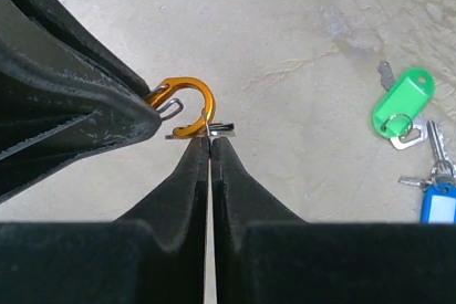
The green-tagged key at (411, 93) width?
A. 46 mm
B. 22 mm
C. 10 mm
B. 22 mm
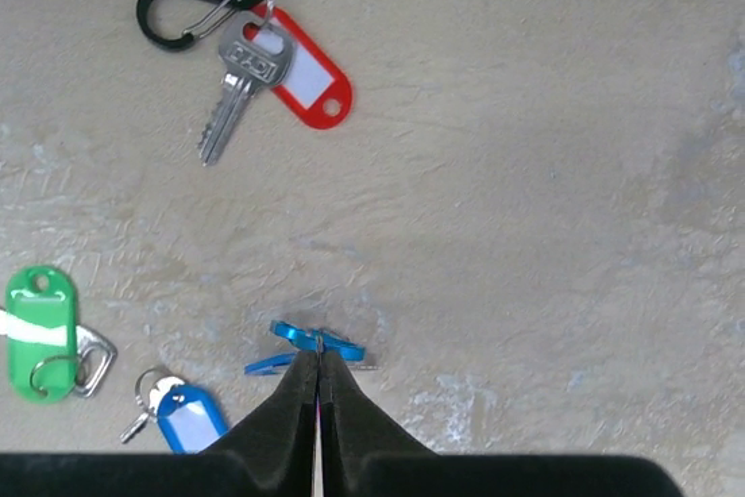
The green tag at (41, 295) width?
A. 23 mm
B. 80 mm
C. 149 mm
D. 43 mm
A. 23 mm
